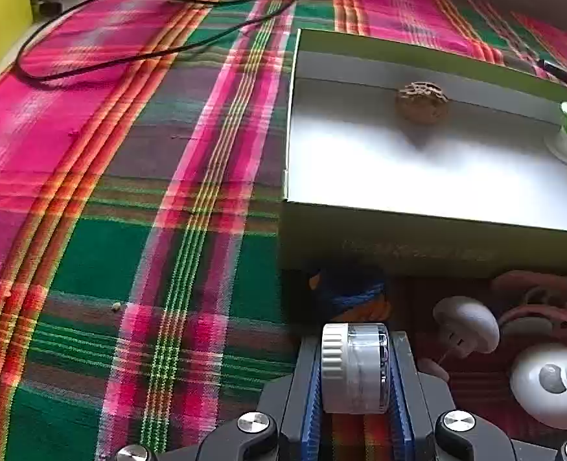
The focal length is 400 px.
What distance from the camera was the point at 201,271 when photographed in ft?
0.49

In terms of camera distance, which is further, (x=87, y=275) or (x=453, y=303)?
(x=87, y=275)

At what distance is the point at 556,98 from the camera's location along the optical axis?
0.735ft

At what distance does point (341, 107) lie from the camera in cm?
22.0

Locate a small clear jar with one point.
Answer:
[355,368]

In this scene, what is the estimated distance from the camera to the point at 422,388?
84 mm

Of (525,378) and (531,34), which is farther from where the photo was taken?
(531,34)

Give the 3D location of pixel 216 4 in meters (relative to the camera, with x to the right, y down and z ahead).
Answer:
(-0.069, -0.206, 0.322)

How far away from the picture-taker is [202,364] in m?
0.13

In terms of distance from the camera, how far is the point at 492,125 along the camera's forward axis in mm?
226

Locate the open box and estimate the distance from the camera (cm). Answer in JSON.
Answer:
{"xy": [489, 234], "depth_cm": 12.6}

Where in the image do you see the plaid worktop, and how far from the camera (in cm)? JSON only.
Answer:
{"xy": [94, 257], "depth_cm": 15.0}

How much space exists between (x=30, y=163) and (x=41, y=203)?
0.04 m

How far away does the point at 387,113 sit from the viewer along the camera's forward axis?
0.22 m

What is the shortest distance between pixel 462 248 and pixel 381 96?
133 mm

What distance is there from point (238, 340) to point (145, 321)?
35mm

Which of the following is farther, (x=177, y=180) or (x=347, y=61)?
(x=347, y=61)

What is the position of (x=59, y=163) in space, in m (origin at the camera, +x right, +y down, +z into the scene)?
(-0.118, -0.035, 0.183)

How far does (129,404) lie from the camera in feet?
0.38
